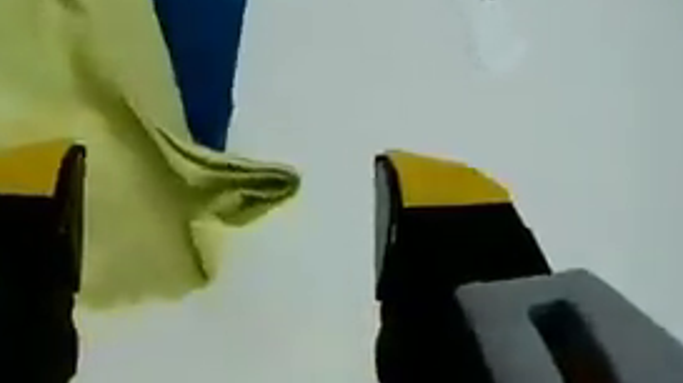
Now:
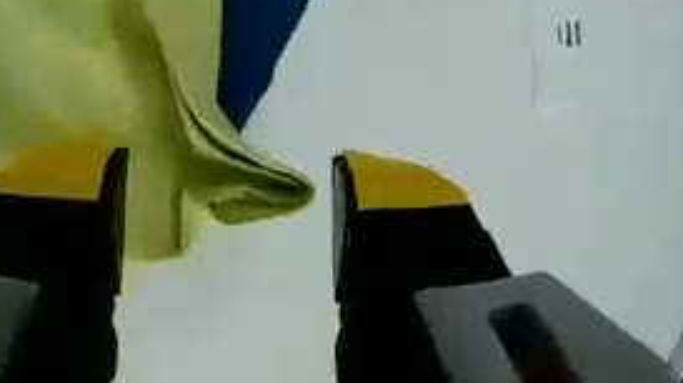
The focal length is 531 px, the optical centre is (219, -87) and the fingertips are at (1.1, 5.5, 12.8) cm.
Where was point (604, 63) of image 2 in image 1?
[535, 5]
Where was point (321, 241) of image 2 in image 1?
[362, 238]
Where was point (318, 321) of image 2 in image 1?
[357, 319]
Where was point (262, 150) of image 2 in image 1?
[244, 156]
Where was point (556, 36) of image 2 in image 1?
out of view
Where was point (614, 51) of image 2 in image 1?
out of view
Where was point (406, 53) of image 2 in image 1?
[345, 50]
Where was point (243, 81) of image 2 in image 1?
[208, 111]
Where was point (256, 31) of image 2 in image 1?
[204, 66]
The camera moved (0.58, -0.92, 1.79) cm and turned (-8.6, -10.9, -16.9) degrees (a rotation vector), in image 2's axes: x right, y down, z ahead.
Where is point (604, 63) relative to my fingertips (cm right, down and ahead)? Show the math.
In image 1: (535, 5)
Lens distortion: too large to triangulate
Depth ≈ 23.2 cm
Right of the camera ≈ 21.7 cm
Down from the camera ≈ 8.4 cm
From the fingertips = (right, down, depth) - fingertips = (21.7, 8.4, 23.2) - (1.1, 5.5, 12.8) = (20.6, 2.9, 10.4) cm
Would closing now pinch that exact spot? no
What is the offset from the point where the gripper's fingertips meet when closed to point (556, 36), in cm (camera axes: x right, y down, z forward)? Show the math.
In image 1: out of view, so can't triangulate
Depth ≈ 21.4 cm
Right of the camera ≈ 16.3 cm
Down from the camera ≈ 5.9 cm
From the fingertips = (right, down, depth) - fingertips = (16.3, 5.9, 21.4) - (1.1, 5.5, 12.8) = (15.2, 0.4, 8.6) cm
Would closing now pinch that exact spot? no
